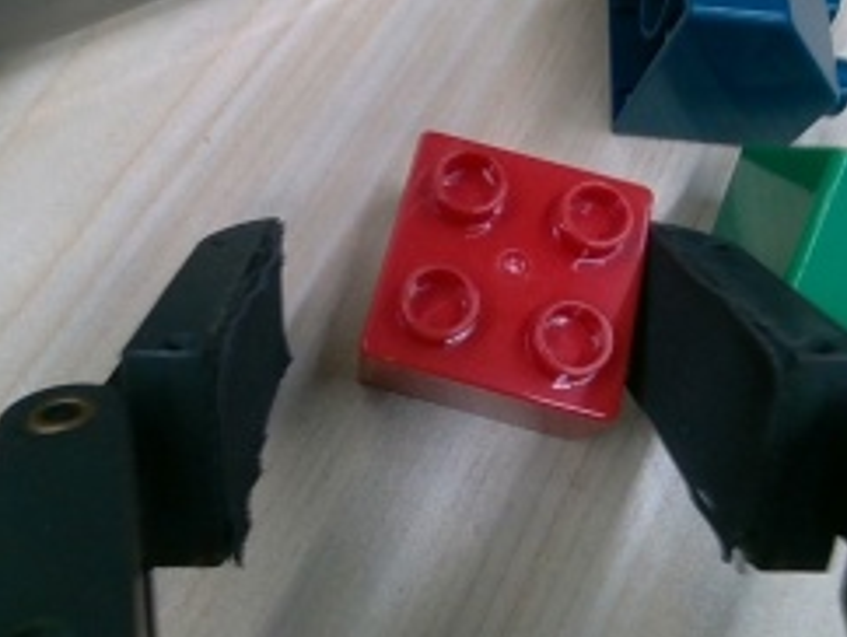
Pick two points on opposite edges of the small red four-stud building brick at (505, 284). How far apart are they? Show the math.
True size ≈ 2.9 cm
Edge pixels: (386, 253), (634, 318)
Apparent size = √((634 - 386)² + (318 - 253)²) = 256 px
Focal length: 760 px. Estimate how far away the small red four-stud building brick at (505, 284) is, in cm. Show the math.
Distance = focal length × true size / apparent size = 760 × 2.9 / 256 = 8.6 cm
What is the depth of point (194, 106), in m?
0.124
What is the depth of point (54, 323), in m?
0.110
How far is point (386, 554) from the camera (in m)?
0.101
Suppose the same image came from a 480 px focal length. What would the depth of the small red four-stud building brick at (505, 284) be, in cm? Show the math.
Distance = focal length × true size / apparent size = 480 × 2.9 / 256 = 5.4 cm
